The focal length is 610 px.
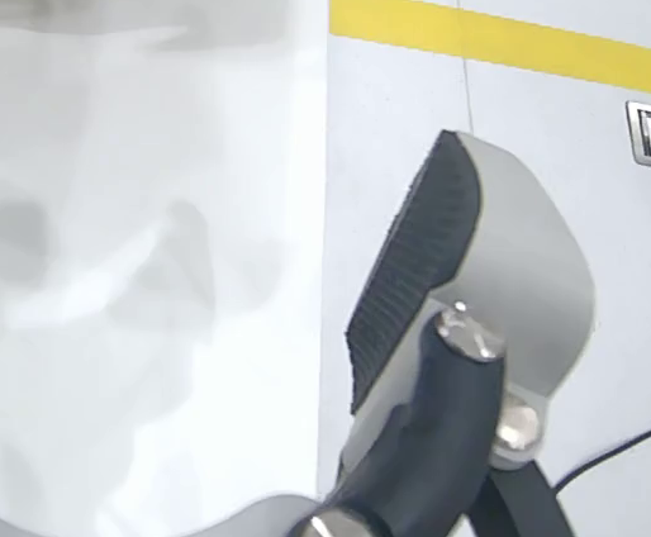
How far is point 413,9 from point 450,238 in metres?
0.983

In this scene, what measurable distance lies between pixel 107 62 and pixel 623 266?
3.161ft

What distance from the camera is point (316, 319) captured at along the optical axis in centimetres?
26.4

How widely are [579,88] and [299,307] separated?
0.971m

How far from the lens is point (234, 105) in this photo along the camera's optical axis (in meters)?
0.259

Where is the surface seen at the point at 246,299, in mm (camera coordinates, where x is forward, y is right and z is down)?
(253, -32, 15)

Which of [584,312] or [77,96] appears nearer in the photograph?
[584,312]

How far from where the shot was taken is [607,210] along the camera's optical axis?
3.481ft

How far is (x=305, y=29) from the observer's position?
278 millimetres

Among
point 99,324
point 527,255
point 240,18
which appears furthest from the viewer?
point 240,18

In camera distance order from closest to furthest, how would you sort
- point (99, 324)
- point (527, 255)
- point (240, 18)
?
point (527, 255) → point (99, 324) → point (240, 18)

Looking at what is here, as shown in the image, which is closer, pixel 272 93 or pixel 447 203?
pixel 447 203

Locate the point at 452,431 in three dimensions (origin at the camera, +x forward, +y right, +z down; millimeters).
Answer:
(81, 13, 18)

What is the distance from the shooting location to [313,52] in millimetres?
277

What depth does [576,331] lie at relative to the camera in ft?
0.317

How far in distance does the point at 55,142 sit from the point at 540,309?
195 mm

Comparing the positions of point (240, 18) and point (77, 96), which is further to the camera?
point (240, 18)

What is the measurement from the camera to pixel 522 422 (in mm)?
96

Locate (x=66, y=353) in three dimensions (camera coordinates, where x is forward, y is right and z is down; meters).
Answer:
(0.222, -0.094, 0.036)

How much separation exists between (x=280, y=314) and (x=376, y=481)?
0.599ft

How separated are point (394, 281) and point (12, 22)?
210mm

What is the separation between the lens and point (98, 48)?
9.34 inches

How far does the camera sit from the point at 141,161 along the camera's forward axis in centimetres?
24.0
